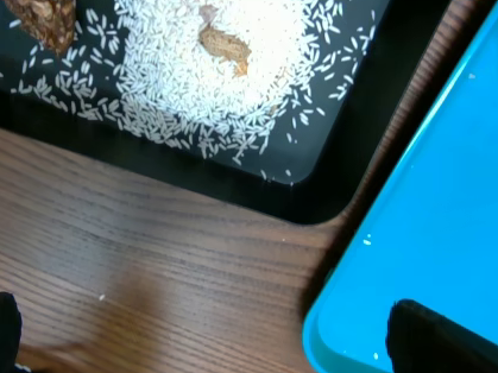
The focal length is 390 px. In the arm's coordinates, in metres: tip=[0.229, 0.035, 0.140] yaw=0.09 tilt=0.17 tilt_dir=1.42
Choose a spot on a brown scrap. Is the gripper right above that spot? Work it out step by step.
Brown scrap: at (39, 0)
Where the gripper would land: (195, 179)
Gap right in the picture ≈ -0.073 m
Gap up in the picture ≈ 0.087 m
Picture right, in the arm's axes = (cos(yaw), sin(yaw)) = (cos(0.09), sin(0.09)) = (0.996, 0.090)
Picture up, in the arm's axes = (-sin(yaw), cos(yaw)) = (-0.090, 0.996)
Move = gap right × picture right + gap up × picture up = -0.073 × (0.996, 0.090) + 0.087 × (-0.090, 0.996) = (-0.081, 0.080) m
Goal = tip + move = (0.229, 0.035) + (-0.081, 0.080) = (0.148, 0.115) m
Distance to move = √((-0.081)² + 0.080²) = 0.114 m
Lined up (within 0.02 m)? 0.114 ≥ 0.02, so no
